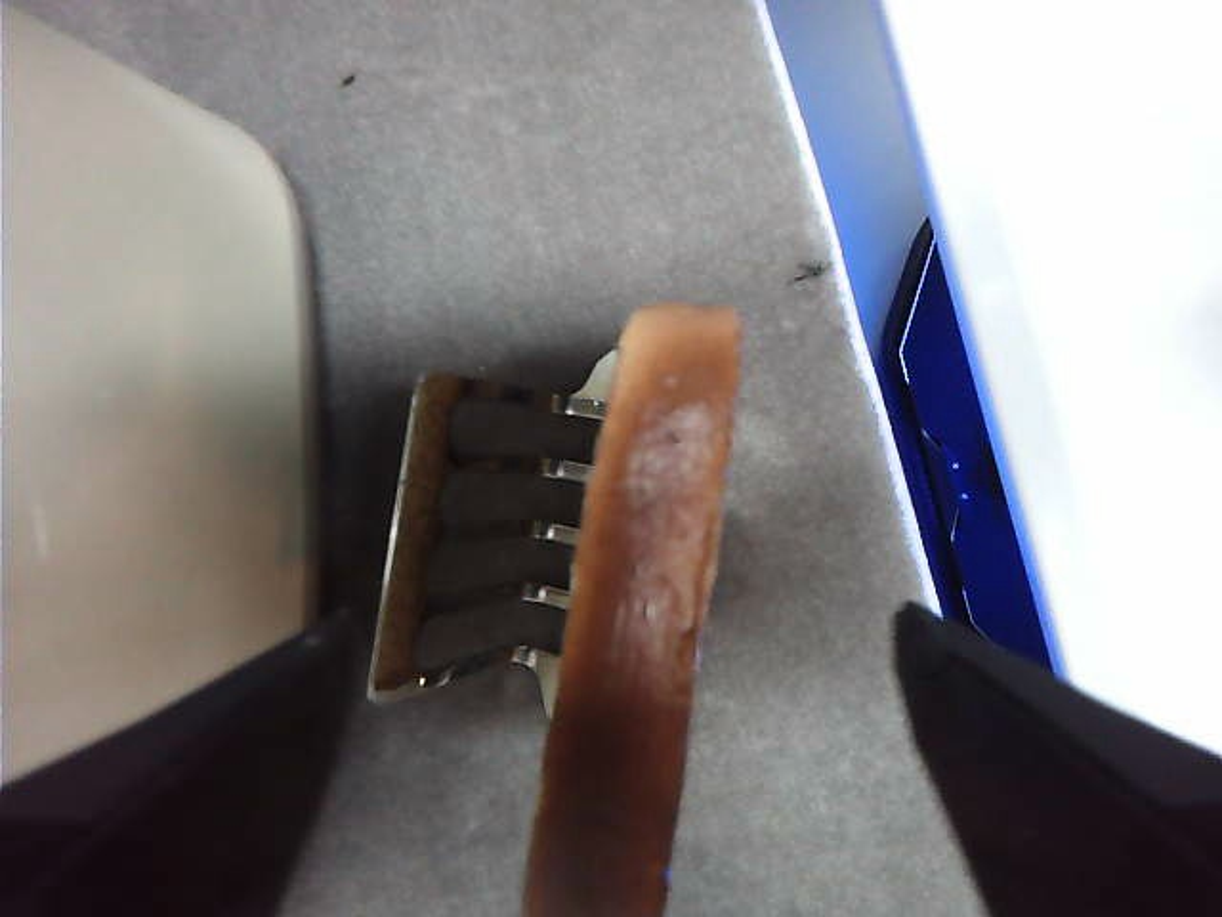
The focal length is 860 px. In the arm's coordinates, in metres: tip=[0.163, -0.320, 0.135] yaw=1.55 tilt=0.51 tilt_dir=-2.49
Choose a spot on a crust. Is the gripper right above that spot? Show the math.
Crust: at (640, 612)
Where the gripper would land: (632, 668)
Offset right in the picture ≈ 0.008 m
Offset up in the picture ≈ 0.011 m
Picture right, in the arm's axes = (cos(yaw), sin(yaw)) = (cos(1.55), sin(1.55)) = (0.021, 1.000)
Picture up, in the arm's axes = (-sin(yaw), cos(yaw)) = (-1.000, 0.021)
Move = offset right × picture right + offset up × picture up = 0.008 × (0.021, 1.000) + 0.011 × (-1.000, 0.021) = (-0.011, 0.008) m
New position = tip + move = (0.163, -0.320) + (-0.011, 0.008) = (0.152, -0.312) m
Distance to move = √((-0.011)² + 0.008²) = 0.014 m
Lined up (within 0.02 m)? 0.014 < 0.02, so yes
